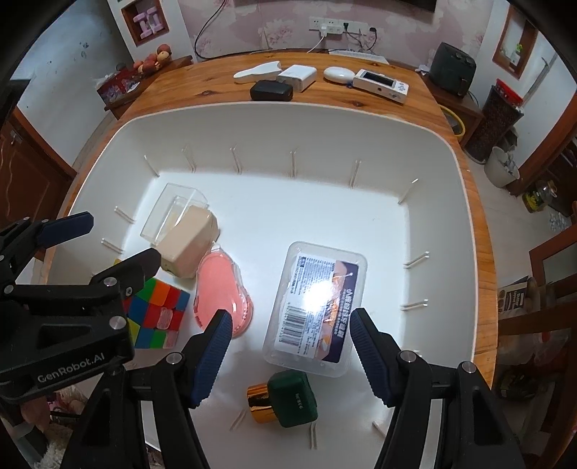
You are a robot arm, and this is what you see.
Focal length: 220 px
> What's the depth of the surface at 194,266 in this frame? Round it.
Looks like 17 cm.
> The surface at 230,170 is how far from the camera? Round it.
21 cm, roughly.
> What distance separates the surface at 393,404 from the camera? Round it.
Somewhere near 6 cm.
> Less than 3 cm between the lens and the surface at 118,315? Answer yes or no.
No
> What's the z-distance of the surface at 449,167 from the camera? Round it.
About 12 cm from the camera.
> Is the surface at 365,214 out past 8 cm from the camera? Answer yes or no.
Yes
